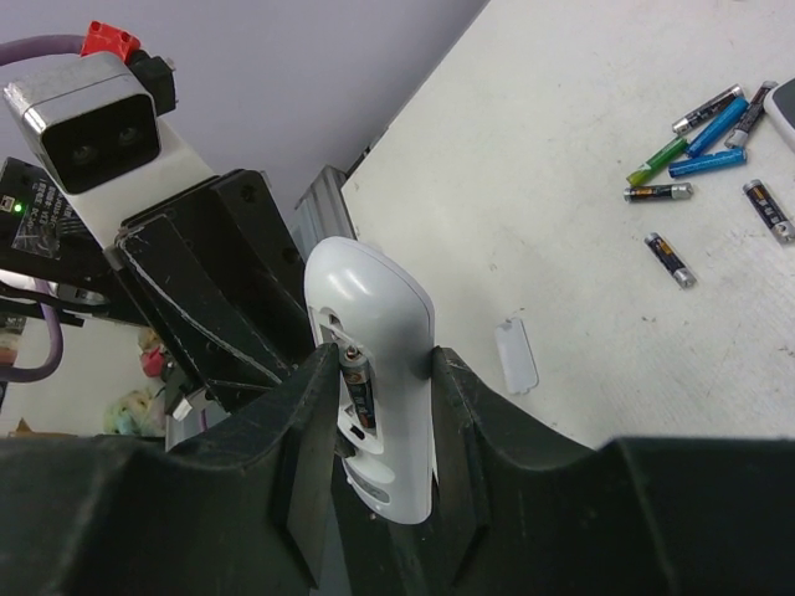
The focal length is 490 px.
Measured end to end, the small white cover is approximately 6.2 cm.
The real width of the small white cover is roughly 2.6 cm.
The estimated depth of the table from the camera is 40.4 cm.
